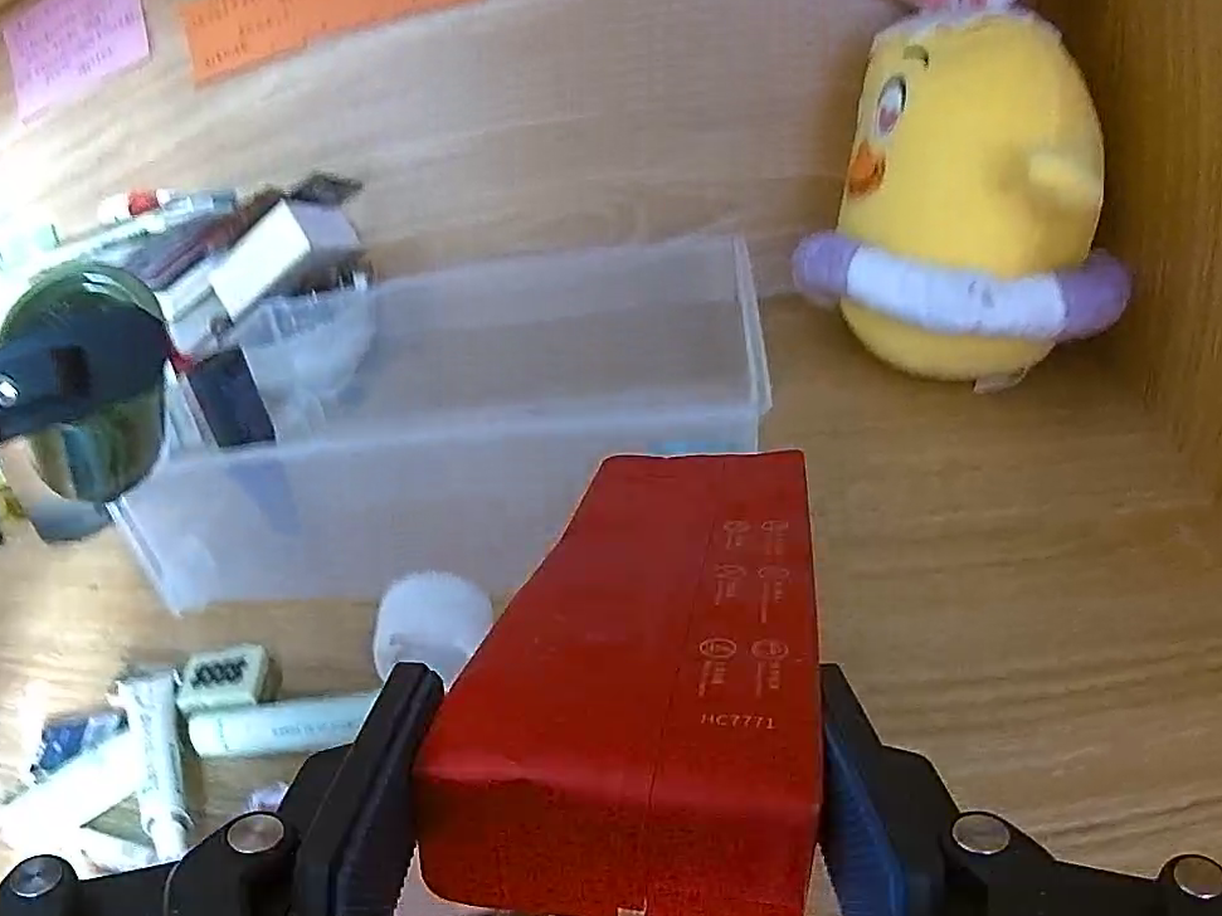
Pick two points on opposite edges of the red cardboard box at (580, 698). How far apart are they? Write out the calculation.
Physical span ≈ 5.1 cm
Edges: (447, 698), (818, 698)
Span in the image = 818 - 447 = 371 px
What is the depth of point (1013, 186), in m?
0.26
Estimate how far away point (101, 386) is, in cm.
12.7
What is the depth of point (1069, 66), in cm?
24.8
